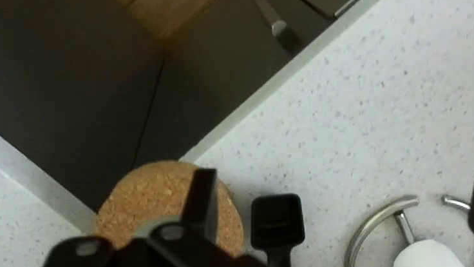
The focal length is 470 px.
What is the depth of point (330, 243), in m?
0.418
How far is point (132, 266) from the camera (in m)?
0.112
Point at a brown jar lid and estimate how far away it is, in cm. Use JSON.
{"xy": [143, 191], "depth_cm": 34.6}
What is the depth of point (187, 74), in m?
0.747
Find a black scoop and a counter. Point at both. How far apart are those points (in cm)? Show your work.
Black scoop: at (278, 220), depth ≈ 39.7 cm
Counter: at (404, 86), depth ≈ 36.7 cm
Gap across the image ≈ 14.6 cm
Depth gap = 39.7 − 36.7 = 3.0 cm
Total distance = √(gap across the image² + depth gap²) = √(14.6² + 3.0²) = 14.9 cm
